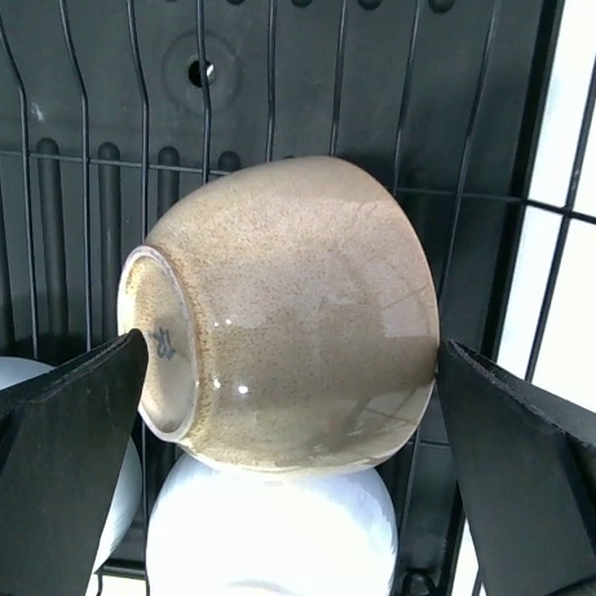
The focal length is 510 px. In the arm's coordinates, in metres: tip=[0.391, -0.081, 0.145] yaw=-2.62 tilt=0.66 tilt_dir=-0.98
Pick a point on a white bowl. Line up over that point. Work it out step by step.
White bowl: pixel (230, 532)
Going straight down, the gripper lands at: (291, 349)
Offset right in the picture ≈ -0.026 m
Offset up in the picture ≈ -0.084 m
Picture right, in the arm's axes = (cos(yaw), sin(yaw)) = (cos(-2.62), sin(-2.62)) = (-0.867, -0.498)
Picture up, in the arm's axes = (-sin(yaw), cos(yaw)) = (0.498, -0.867)
Move = offset right × picture right + offset up × picture up = -0.026 × (-0.867, -0.498) + (-0.084) × (0.498, -0.867) = (-0.019, 0.086) m
Target = tip + move = (0.391, -0.081) + (-0.019, 0.086) = (0.372, 0.005) m
Length of the move = √((-0.019)² + 0.086²) = 0.088 m
Lined up to begin with (within 0.02 m)? 0.088 ≥ 0.02, so no
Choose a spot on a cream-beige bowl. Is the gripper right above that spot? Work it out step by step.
Cream-beige bowl: pixel (279, 298)
Going straight down, the gripper lands at: (291, 349)
Offset right in the picture ≈ -0.002 m
Offset up in the picture ≈ 0.018 m
Picture right, in the arm's axes = (cos(yaw), sin(yaw)) = (cos(-2.62), sin(-2.62)) = (-0.867, -0.498)
Picture up, in the arm's axes = (-sin(yaw), cos(yaw)) = (0.498, -0.867)
Move = offset right × picture right + offset up × picture up = -0.002 × (-0.867, -0.498) + 0.018 × (0.498, -0.867) = (0.011, -0.015) m
Target = tip + move = (0.391, -0.081) + (0.011, -0.015) = (0.402, -0.096) m
Length of the move = √(0.011² + (-0.015)²) = 0.019 m
Lined up (within 0.02 m)? 0.019 < 0.02, so yes
